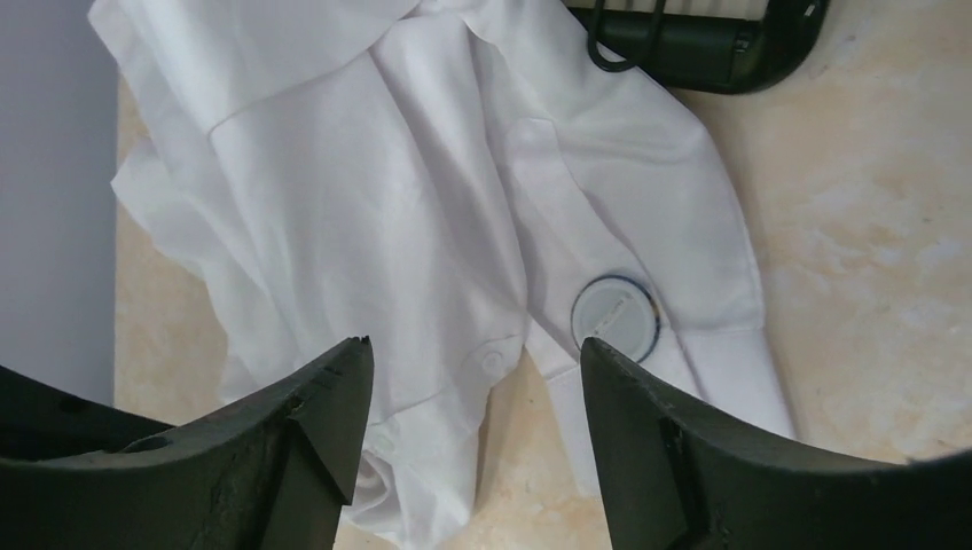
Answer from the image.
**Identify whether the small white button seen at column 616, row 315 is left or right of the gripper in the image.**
right

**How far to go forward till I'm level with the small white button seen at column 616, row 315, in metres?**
0.053 metres

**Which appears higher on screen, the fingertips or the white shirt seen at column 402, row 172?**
the white shirt seen at column 402, row 172

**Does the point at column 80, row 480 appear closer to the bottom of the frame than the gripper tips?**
yes

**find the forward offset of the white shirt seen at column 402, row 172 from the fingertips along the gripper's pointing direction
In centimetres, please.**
10.9 centimetres

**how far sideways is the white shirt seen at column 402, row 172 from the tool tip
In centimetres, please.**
left 3.5 centimetres

